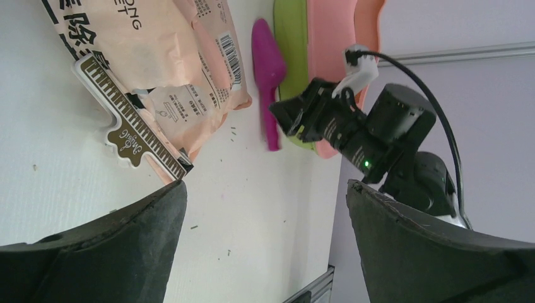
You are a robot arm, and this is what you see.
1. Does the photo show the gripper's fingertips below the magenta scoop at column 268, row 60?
Yes.
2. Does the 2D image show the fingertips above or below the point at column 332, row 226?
In the 2D image, the fingertips are above the point at column 332, row 226.
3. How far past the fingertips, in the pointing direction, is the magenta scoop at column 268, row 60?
Looks like 13.4 inches.
